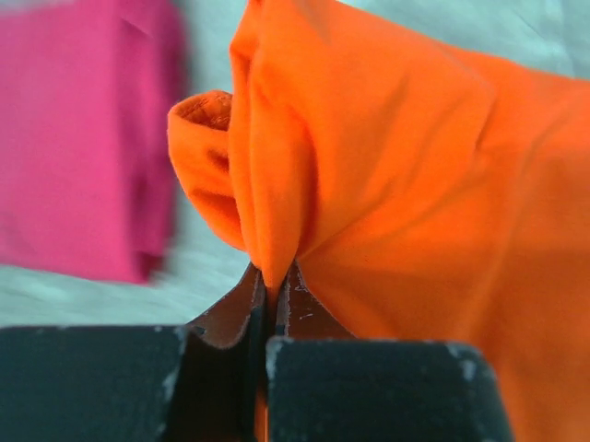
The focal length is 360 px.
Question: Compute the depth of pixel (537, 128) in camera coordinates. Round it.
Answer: about 15 cm

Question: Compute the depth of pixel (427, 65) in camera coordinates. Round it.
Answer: about 14 cm

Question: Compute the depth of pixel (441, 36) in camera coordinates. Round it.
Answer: about 18 cm

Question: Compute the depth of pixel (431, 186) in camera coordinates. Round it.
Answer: about 15 cm

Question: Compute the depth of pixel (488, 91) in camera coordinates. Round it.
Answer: about 15 cm

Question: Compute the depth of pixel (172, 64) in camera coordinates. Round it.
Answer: about 22 cm

